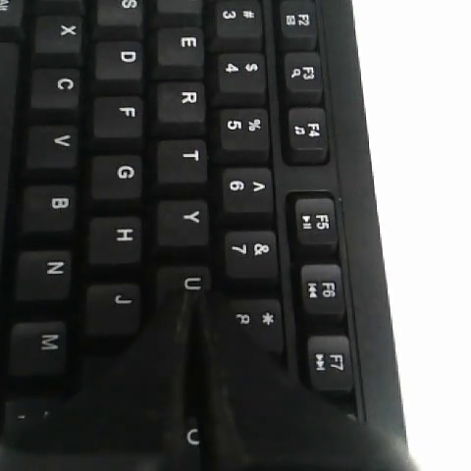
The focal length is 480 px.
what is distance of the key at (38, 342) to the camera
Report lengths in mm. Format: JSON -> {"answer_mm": 126}
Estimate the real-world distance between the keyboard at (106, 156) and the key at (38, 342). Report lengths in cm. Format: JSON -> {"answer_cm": 5.5}
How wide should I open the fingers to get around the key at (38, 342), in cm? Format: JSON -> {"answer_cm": 1.4}
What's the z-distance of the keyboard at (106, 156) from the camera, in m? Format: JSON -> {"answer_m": 0.141}
